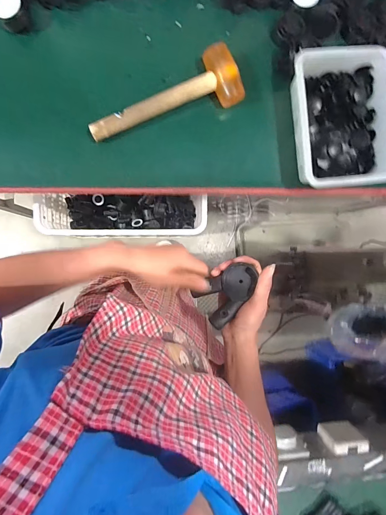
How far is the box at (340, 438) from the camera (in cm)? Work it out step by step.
Edge pixels: (321, 440), (368, 440)
Actual span: about 11.8 cm
Span in the image = 368 - 321 = 47 px
Focal length: about 280 px
Distance from the camera = focal length * actual span / span in the image = 280 * 11.8 / 47 = 70.3 cm
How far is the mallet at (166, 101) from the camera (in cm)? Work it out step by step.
Edge pixels: (96, 141), (231, 53)
Actual span: about 28.2 cm
Span in the image = sqrt((231 - 96)^2 + (141 - 53)^2) = 161 px
Distance from the camera = focal length * actual span / span in the image = 280 * 28.2 / 161 = 49.0 cm
